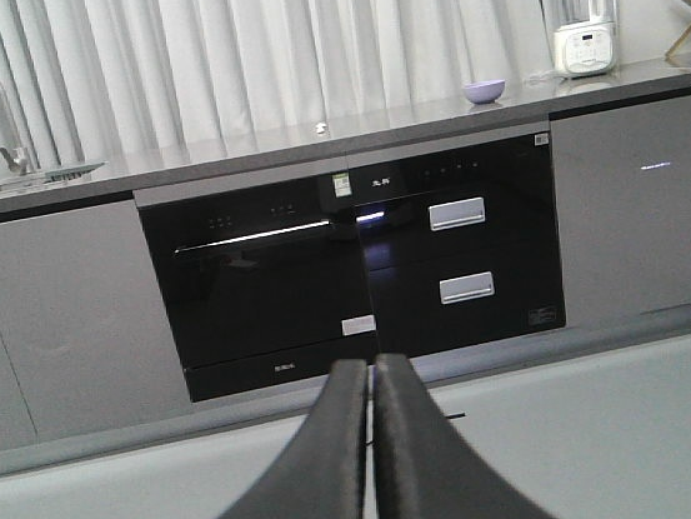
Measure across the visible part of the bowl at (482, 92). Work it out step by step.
Real span ≈ 11.3 cm
Endpoints: (465, 95), (503, 89)
Span in the image = √((503 − 465)² + (95 − 89)²) = 38 px
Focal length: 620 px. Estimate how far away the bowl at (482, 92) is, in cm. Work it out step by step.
Depth = focal length × real span ÷ span in the image = 620 × 11.3 ÷ 38 = 184.4 cm
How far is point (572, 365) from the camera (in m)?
1.909
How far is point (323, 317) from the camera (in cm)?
183.0
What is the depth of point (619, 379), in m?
1.797
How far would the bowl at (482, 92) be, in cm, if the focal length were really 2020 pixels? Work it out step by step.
Depth = focal length × real span ÷ span in the image = 2020 × 11.3 ÷ 38 = 600.7 cm
